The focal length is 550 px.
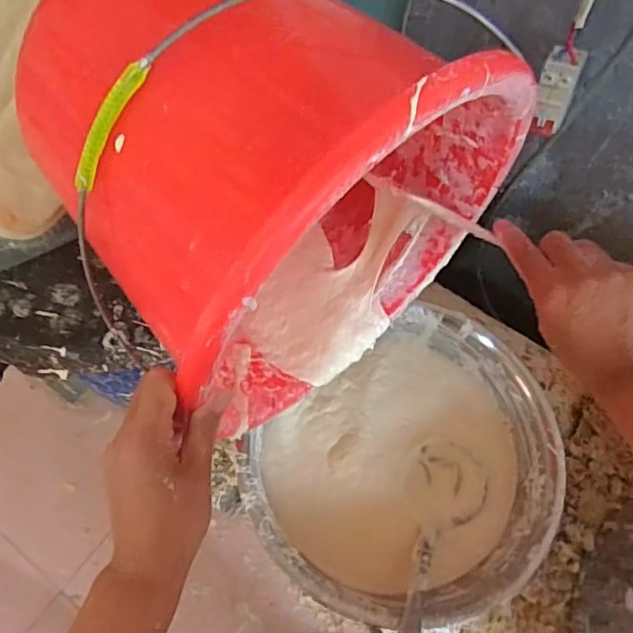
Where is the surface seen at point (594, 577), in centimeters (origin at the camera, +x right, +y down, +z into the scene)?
(33.2, 31.4, 65.8)

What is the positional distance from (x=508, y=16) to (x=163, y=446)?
0.62 meters

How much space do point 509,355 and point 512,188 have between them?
274 millimetres

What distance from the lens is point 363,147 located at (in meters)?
0.28

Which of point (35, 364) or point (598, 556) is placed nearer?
point (35, 364)

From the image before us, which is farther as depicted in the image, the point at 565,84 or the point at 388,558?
the point at 388,558

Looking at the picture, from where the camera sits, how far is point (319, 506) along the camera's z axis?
0.70m

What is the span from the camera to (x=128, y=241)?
15.93 inches

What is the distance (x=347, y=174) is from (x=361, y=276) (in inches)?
13.41

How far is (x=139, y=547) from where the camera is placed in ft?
1.05

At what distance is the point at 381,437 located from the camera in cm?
74.2

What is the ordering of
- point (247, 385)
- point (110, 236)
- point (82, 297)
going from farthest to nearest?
point (82, 297) → point (247, 385) → point (110, 236)

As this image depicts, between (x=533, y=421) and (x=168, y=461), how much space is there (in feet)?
1.71

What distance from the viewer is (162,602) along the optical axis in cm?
31.8

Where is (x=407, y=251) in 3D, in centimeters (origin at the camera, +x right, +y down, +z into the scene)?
(9.9, -7.0, 60.5)

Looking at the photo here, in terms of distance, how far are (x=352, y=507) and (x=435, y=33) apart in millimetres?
628

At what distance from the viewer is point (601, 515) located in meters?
0.73

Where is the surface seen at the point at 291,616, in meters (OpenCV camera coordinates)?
(-0.058, 0.672, 1.189)

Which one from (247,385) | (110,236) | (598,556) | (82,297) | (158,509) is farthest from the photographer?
(598,556)

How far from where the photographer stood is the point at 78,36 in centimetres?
41.7

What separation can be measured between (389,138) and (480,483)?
56.5 cm

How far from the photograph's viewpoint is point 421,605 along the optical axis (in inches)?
23.22
